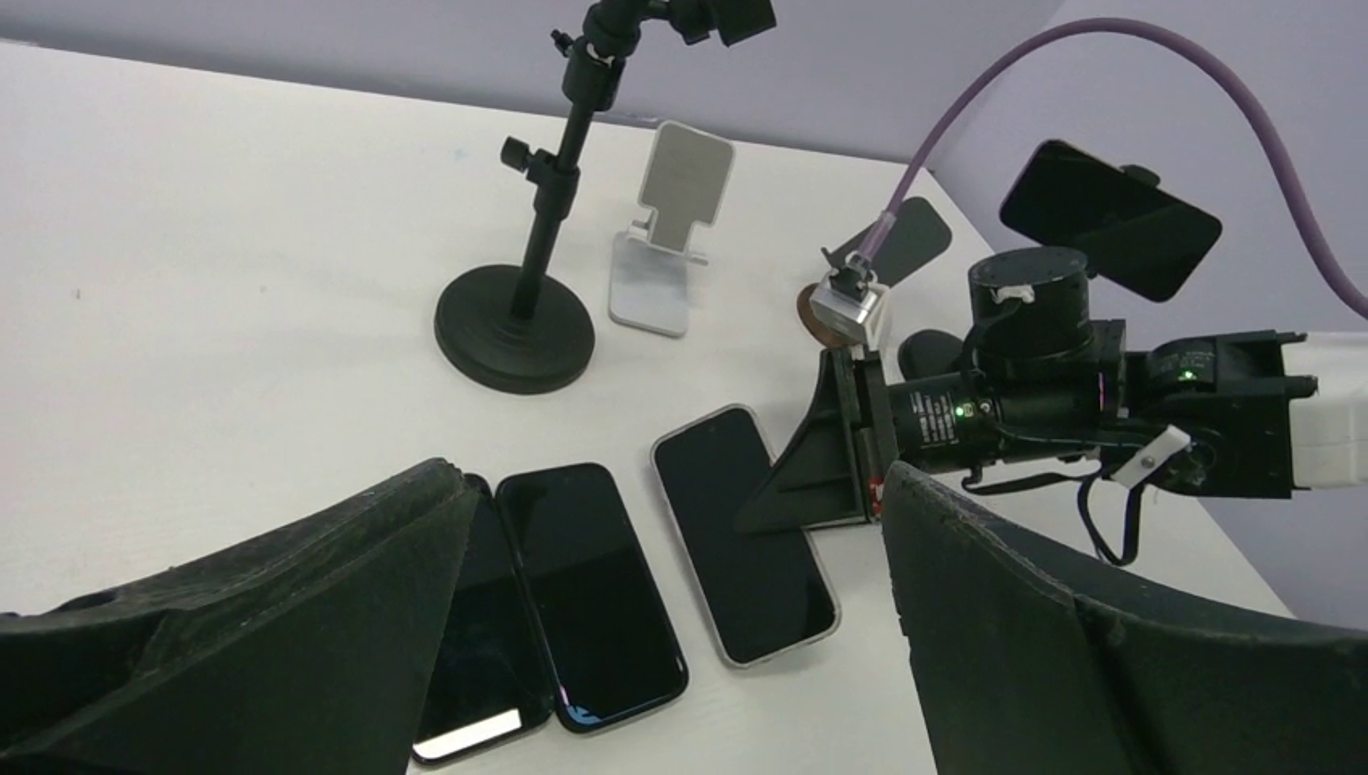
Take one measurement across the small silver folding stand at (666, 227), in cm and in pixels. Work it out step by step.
Physical span ≈ 15.5 cm
Edge pixels: (639, 326), (693, 130)
Apparent span = √((693 - 639)² + (326 - 130)²) = 203 px
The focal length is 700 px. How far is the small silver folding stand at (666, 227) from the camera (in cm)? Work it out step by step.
Distance = focal length × physical span / apparent span = 700 × 15.5 / 203 = 53.4 cm
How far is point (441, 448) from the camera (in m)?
0.426
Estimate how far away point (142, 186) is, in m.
0.458
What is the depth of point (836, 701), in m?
0.424
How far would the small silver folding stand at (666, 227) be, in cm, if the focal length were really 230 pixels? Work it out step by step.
Distance = focal length × physical span / apparent span = 230 × 15.5 / 203 = 17.6 cm
